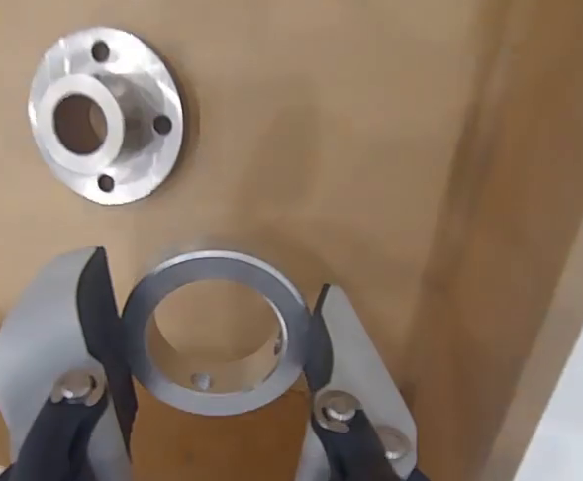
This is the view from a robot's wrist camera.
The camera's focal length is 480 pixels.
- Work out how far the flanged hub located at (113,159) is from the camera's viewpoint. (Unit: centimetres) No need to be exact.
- About 15cm
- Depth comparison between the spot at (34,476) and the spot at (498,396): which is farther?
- The spot at (498,396)
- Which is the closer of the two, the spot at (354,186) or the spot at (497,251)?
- The spot at (497,251)
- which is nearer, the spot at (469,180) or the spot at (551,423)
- The spot at (469,180)
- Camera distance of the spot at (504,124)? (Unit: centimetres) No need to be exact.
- About 14cm
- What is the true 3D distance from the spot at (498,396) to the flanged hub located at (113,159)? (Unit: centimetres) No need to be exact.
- About 13cm
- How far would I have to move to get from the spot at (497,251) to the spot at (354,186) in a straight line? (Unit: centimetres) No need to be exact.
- About 5cm
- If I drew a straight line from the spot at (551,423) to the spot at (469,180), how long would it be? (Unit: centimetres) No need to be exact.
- About 10cm
